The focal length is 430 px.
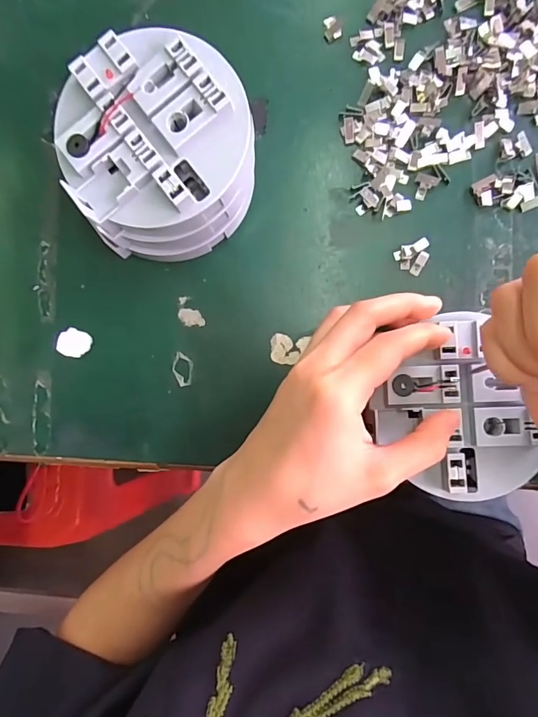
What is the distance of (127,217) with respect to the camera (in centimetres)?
23.0

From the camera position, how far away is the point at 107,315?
270 millimetres

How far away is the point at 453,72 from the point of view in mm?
264

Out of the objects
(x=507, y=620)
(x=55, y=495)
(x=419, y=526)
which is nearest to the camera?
(x=507, y=620)

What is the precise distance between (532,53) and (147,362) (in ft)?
0.972

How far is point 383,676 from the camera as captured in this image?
20.1 cm

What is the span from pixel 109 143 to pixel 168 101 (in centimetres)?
3.7

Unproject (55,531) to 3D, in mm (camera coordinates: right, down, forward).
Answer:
(-276, 224, 556)

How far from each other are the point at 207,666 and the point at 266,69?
335mm

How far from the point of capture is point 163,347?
0.266 meters

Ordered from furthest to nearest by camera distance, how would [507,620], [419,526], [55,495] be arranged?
[55,495], [419,526], [507,620]

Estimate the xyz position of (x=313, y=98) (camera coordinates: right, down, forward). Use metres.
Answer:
(0.028, -0.163, 0.272)

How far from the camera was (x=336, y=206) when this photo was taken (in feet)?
0.884

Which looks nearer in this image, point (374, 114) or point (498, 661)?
point (498, 661)

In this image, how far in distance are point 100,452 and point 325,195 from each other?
0.212 meters

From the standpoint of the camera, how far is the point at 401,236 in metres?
0.264

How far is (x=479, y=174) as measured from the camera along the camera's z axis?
26.2 centimetres

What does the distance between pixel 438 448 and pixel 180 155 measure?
19.9 cm

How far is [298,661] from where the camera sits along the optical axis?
0.666 ft

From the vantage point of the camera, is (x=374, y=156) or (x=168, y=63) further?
(x=374, y=156)

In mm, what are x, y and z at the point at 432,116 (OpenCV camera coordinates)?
(100, -148, 264)

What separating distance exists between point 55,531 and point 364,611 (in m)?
0.468
